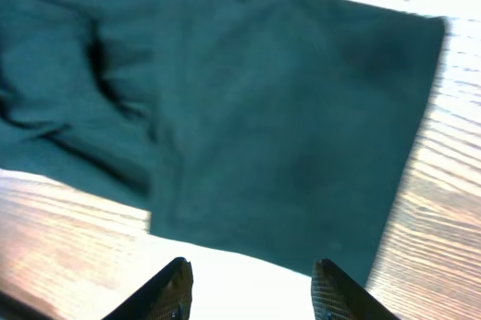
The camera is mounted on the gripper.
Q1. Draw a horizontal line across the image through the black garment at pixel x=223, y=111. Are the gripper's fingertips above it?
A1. No

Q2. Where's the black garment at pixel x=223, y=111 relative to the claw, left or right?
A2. Left

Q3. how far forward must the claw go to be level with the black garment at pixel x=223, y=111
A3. 0.160 meters

